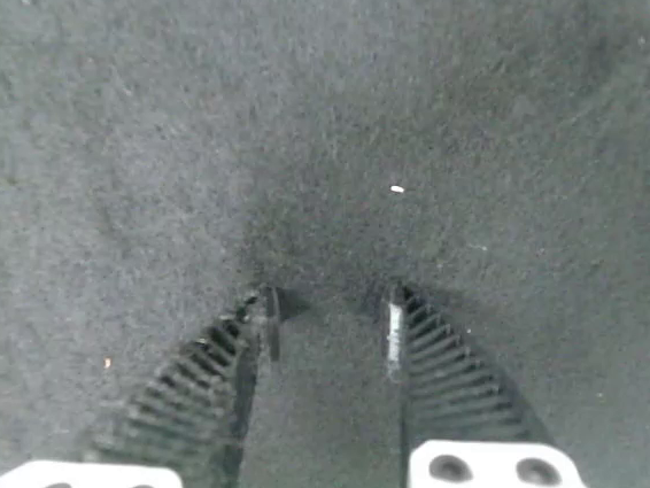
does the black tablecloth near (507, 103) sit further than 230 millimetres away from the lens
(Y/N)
N
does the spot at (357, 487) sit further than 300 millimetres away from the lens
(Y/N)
N
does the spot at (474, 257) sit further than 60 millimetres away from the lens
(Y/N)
Y
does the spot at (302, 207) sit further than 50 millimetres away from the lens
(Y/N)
Y
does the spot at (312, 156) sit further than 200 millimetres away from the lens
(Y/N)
N
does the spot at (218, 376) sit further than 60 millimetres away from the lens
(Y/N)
Y
